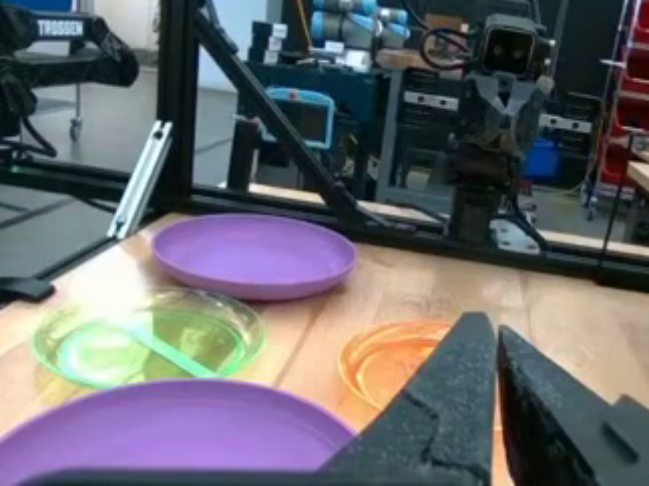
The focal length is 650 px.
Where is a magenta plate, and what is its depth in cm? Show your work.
Position in the image: (254, 258)
Endpoints: (155, 251), (355, 263)
Span in the image = sqrt((355 - 155)^2 + (263 - 251)^2) = 200 px
Real span: about 18.6 cm
Depth = focal length * real span / span in the image = 650 * 18.6 / 200 = 60.5 cm
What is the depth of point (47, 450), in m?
0.327
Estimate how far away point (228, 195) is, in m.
0.798
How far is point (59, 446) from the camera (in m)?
0.332
